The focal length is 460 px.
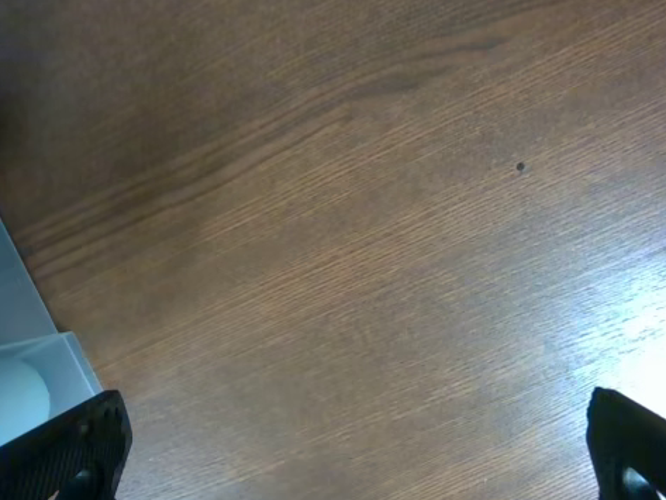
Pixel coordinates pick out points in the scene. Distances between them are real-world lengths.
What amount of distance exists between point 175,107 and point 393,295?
180mm

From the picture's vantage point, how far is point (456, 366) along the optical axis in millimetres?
280

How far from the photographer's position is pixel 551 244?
0.883ft

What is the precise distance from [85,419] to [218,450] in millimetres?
241

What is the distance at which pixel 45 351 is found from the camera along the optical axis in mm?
309

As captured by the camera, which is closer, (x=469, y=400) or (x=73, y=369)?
(x=469, y=400)

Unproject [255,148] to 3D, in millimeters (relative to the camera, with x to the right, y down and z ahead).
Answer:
(-48, -63, 285)

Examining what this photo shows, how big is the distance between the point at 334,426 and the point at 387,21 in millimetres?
252

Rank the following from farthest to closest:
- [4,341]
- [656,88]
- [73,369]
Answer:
[73,369], [4,341], [656,88]

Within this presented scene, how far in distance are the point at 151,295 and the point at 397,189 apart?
0.172 metres

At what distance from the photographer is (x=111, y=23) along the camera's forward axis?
0.291 m

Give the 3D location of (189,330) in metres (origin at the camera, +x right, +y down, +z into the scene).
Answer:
(-0.092, 0.052, 0.298)

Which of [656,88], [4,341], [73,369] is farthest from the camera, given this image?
[73,369]

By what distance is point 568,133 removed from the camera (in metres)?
0.264

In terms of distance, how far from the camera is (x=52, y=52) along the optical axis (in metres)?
0.297

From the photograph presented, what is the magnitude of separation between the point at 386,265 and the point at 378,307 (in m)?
0.027

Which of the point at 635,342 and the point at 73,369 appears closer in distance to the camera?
the point at 635,342

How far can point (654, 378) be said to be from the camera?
26.7cm

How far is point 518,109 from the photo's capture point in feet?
0.873

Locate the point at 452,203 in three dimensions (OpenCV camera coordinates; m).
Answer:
(0.073, -0.028, 0.274)

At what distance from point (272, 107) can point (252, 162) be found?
3.6 cm

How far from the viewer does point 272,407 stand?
296 mm

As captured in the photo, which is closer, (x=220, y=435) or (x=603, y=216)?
(x=603, y=216)
